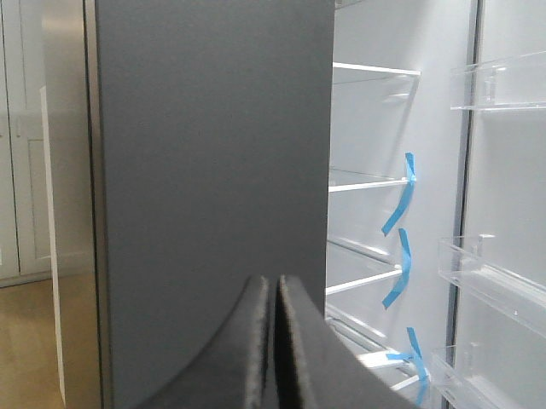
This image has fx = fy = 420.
Q: Which of these is closer to the viewer: the surface at (189, 138) or the surface at (509, 194)?
A: surface at (189, 138)
Q: Which has the lower depth value, the surface at (516, 199) or the surface at (152, 101)?
A: surface at (152, 101)
Q: Going by depth from the camera, is the surface at (317, 69) the nearer one relative to the surface at (439, 291)?
A: yes
Q: i need the depth for the surface at (107, 287)
Report lengths in metres. Leave out the unit.
A: 0.56
Q: need distance the surface at (317, 69) to the surface at (516, 199)
Report lengths in metres. Leave out the unit.
A: 0.42
